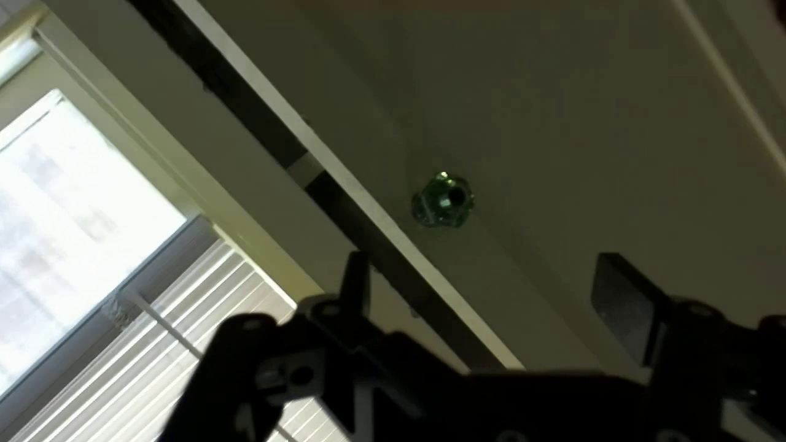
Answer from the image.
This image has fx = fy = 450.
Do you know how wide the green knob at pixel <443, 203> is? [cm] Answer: 3.0
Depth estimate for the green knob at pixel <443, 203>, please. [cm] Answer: 20.7
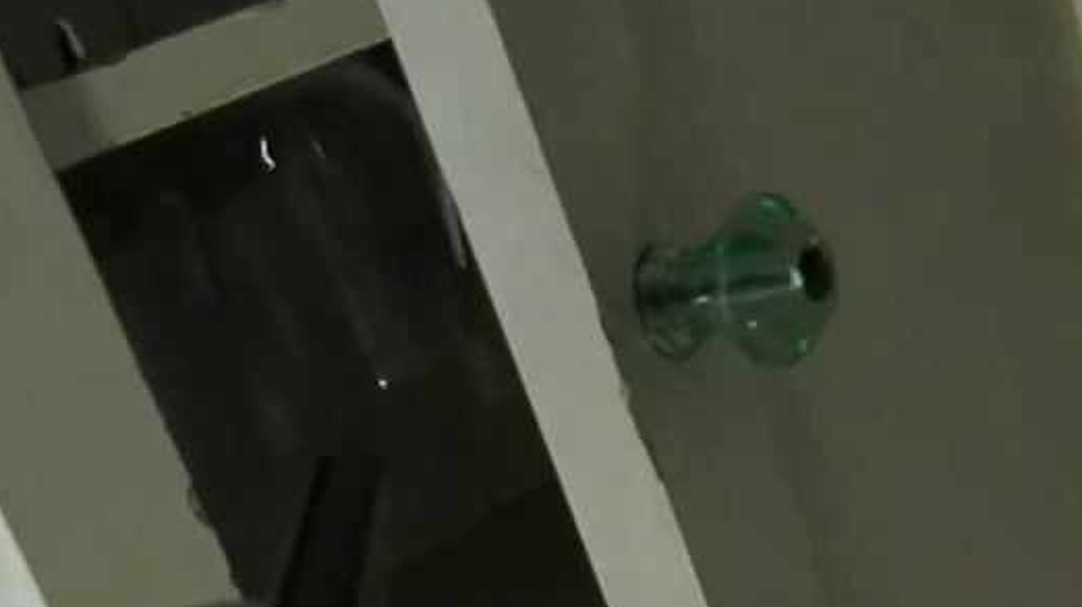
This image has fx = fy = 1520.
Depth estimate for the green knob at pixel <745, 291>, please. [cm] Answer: 24.9
